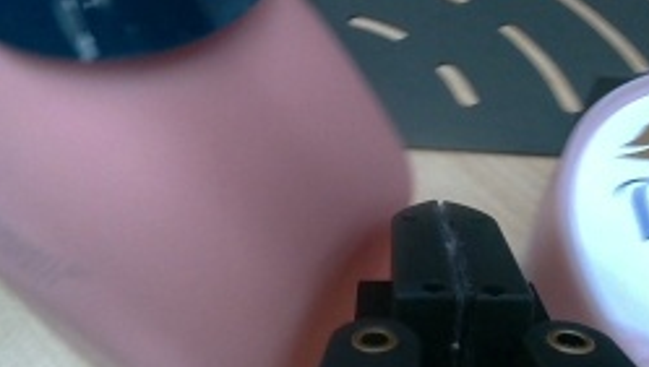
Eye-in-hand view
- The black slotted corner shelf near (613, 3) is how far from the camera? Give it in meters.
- Estimated at 0.258 meters.
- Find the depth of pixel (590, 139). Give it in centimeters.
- Maybe 10.9 centimeters.
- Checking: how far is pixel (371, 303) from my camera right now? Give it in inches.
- Roughly 3.6 inches.
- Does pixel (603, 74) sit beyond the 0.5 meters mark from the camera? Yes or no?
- no
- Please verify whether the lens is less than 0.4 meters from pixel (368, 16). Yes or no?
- yes
